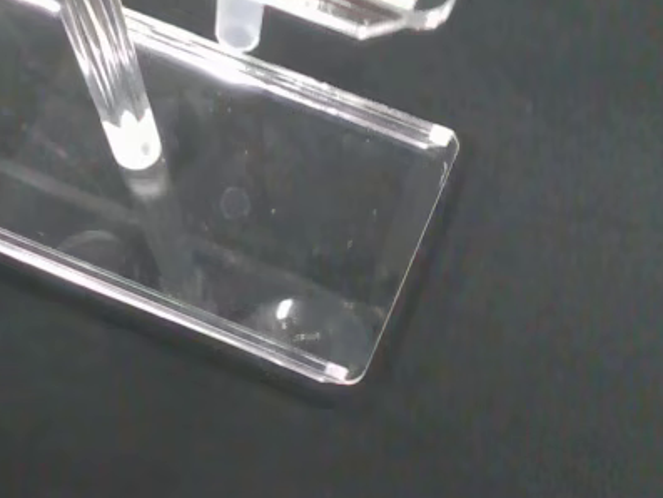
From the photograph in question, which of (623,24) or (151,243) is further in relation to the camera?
(623,24)

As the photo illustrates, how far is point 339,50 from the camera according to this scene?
37.8 centimetres

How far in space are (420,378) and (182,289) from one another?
0.084m

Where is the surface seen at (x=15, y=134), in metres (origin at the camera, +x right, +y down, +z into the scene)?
(-0.111, -0.040, 0.360)

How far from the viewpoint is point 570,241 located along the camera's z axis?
0.353 meters

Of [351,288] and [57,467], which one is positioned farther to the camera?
[351,288]

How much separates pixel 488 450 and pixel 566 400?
3.1 cm

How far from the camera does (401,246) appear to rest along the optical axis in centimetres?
34.9

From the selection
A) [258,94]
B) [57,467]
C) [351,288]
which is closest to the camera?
[57,467]

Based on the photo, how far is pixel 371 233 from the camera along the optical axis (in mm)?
351

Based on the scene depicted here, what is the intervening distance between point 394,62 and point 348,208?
0.201 ft

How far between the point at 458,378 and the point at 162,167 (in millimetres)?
125

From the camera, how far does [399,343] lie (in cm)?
33.7

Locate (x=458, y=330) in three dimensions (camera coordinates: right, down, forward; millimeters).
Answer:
(42, 27, 340)

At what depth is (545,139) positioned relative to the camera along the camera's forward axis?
0.367 meters

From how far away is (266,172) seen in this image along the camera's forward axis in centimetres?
35.7

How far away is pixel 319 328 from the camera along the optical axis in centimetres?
33.8

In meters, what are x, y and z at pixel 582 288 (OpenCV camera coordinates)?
(0.085, 0.013, 0.347)

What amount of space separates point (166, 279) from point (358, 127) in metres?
0.088

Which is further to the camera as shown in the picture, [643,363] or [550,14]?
[550,14]

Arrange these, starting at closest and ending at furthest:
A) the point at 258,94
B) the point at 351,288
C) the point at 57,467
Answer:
the point at 57,467, the point at 351,288, the point at 258,94

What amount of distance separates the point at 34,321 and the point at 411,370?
0.412ft

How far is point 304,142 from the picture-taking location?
362 millimetres
